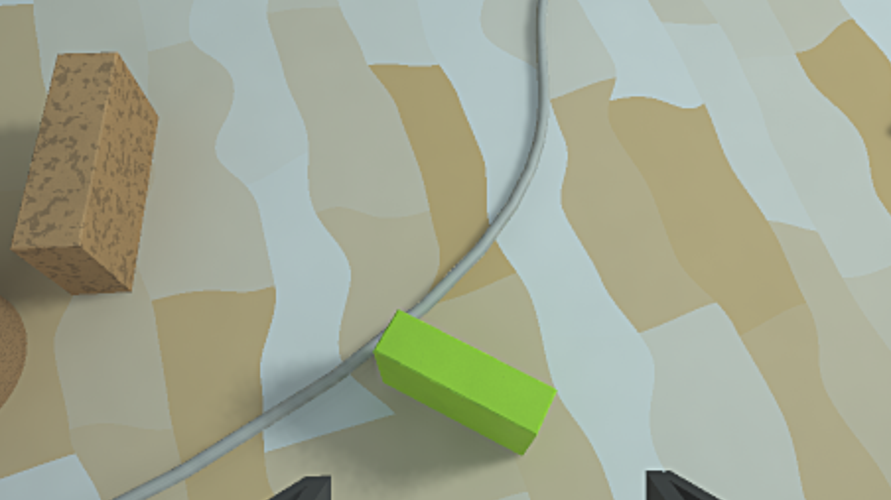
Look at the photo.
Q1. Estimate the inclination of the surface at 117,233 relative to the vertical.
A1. Approx. 0°.

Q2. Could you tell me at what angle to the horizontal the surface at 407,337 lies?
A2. Approx. 0°.

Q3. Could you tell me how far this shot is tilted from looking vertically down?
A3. Approx. 24°.

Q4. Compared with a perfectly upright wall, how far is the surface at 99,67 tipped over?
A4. Approx. 90°.

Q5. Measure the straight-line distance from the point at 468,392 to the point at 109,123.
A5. Approx. 21 cm.

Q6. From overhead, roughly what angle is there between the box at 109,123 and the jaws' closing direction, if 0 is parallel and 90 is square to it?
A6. Approx. 86°.

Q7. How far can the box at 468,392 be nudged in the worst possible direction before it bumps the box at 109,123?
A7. Approx. 13 cm.

